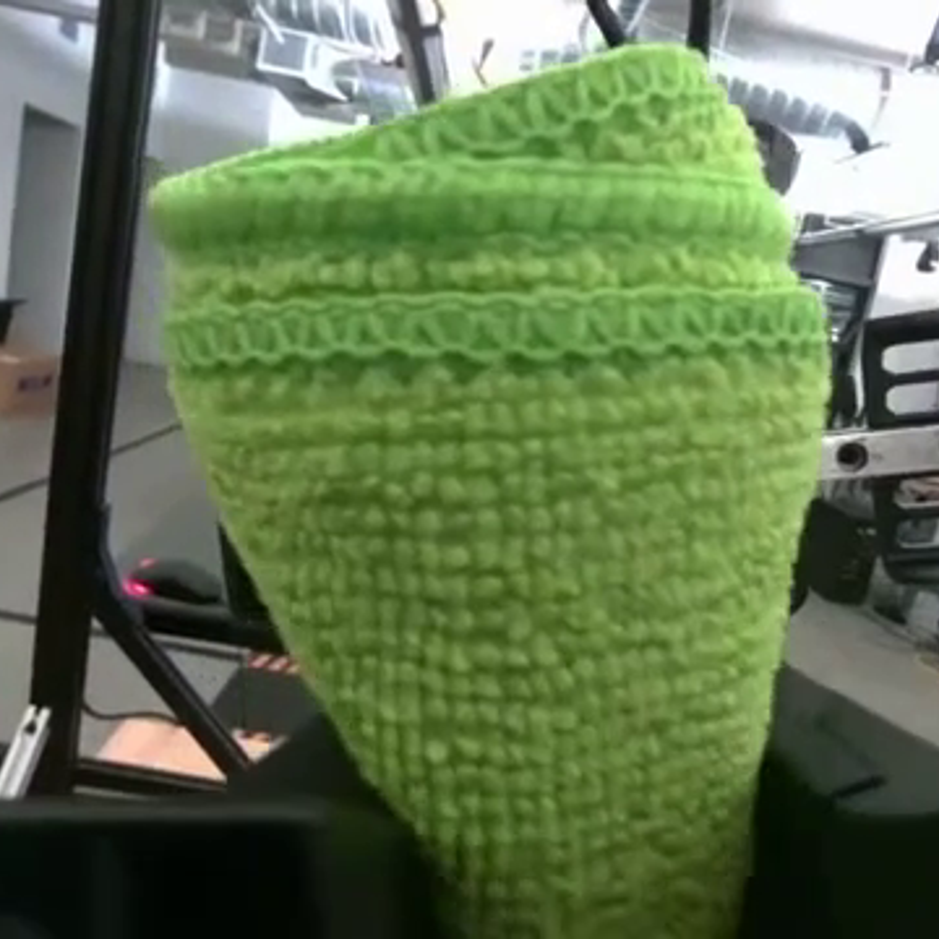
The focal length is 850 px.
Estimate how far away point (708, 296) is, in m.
0.065
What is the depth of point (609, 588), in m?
0.065
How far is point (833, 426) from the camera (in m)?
0.183
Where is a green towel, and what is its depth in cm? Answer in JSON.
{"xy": [502, 337], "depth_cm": 6.2}
